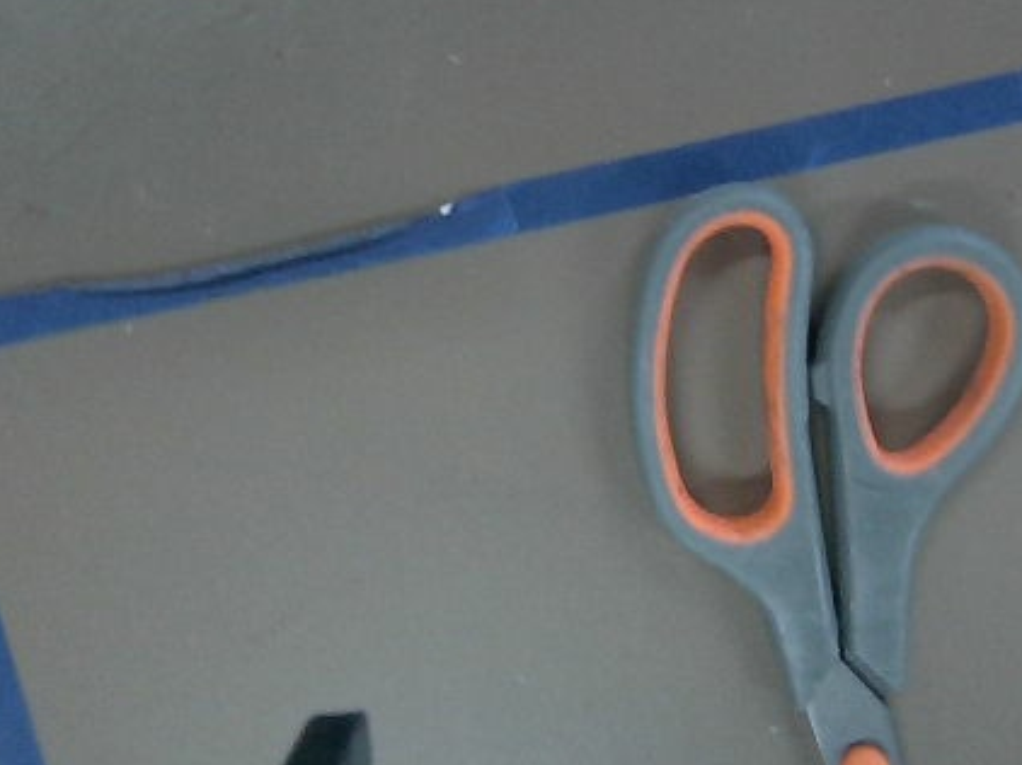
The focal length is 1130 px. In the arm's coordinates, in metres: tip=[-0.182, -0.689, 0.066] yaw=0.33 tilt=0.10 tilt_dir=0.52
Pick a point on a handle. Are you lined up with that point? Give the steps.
Handle: at (766, 548)
Spot straight below the gripper: (654, 586)
Gap right in the picture ≈ 0.020 m
Gap up in the picture ≈ 0.010 m
Picture right, in the arm's axes = (cos(yaw), sin(yaw)) = (cos(0.33), sin(0.33)) = (0.946, 0.324)
Picture up, in the arm's axes = (-sin(yaw), cos(yaw)) = (-0.324, 0.946)
Move = gap right * picture right + gap up * picture up = 0.020 * (0.946, 0.324) + 0.010 * (-0.324, 0.946) = (0.016, 0.016) m
Goal = tip + move = (-0.182, -0.689) + (0.016, 0.016) = (-0.166, -0.673) m
Length of the move = sqrt(0.016^2 + 0.016^2) = 0.023 m
Lined up (within 0.02 m)? 0.023 >= 0.02, so no
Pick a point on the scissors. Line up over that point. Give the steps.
Scissors: at (841, 640)
Spot straight below the gripper: (654, 586)
Gap right in the picture ≈ 0.036 m
Gap up in the picture ≈ -0.011 m
Picture right, in the arm's axes = (cos(yaw), sin(yaw)) = (cos(0.33), sin(0.33)) = (0.946, 0.324)
Picture up, in the arm's axes = (-sin(yaw), cos(yaw)) = (-0.324, 0.946)
Move = gap right * picture right + gap up * picture up = 0.036 * (0.946, 0.324) + (-0.011) * (-0.324, 0.946) = (0.038, 0.001) m
Goal = tip + move = (-0.182, -0.689) + (0.038, 0.001) = (-0.144, -0.688) m
Length of the move = sqrt(0.038^2 + 0.001^2) = 0.038 m
Already lined up (within 0.02 m)? 0.038 >= 0.02, so no
